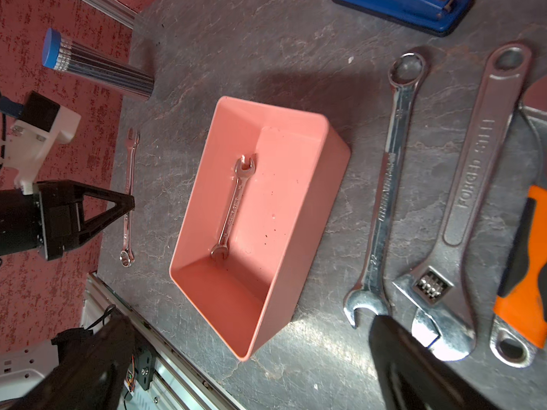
the silver double open-end wrench @ (245,168) fingertip range (m): 0.286
